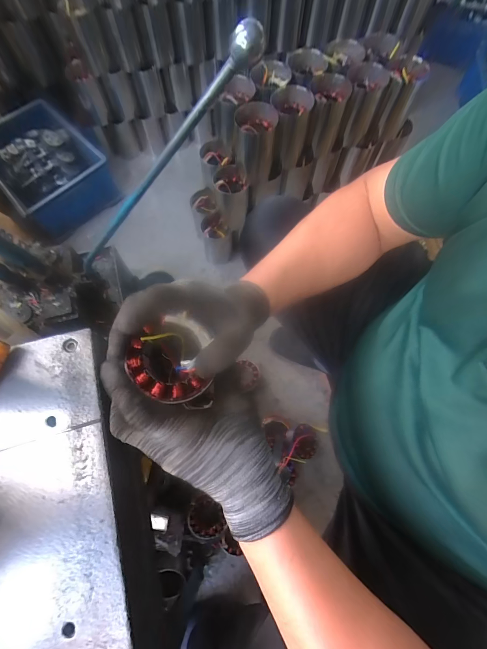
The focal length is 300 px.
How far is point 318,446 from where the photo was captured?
75.7 centimetres

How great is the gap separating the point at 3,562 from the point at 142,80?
1.137m

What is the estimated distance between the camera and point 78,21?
807mm

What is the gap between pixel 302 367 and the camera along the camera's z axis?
0.846 meters

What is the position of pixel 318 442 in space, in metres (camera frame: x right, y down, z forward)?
(0.196, 0.314, 0.763)

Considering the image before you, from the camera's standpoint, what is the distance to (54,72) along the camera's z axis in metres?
0.977

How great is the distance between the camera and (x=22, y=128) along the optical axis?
1017 mm

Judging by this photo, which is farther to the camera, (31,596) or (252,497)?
(31,596)

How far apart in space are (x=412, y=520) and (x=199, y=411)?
0.281 meters

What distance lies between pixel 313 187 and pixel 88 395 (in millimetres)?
801

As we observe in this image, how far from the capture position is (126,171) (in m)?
1.173

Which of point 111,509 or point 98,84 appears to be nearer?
point 111,509

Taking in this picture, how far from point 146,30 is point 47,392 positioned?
953 mm

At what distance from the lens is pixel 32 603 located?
0.294 meters

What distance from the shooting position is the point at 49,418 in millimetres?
371

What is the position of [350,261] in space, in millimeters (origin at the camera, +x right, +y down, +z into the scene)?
(138, -79, 402)

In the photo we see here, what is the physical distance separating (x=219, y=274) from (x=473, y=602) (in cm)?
86.4

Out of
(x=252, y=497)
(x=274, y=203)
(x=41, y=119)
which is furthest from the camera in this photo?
(x=41, y=119)

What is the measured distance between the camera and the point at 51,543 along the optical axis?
0.315m

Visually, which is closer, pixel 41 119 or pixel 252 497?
pixel 252 497

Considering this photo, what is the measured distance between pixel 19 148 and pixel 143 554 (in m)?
1.152

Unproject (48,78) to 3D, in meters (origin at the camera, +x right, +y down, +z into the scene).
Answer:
(-0.615, -0.767, 0.997)

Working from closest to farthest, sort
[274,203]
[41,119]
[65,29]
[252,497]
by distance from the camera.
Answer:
1. [252,497]
2. [274,203]
3. [65,29]
4. [41,119]
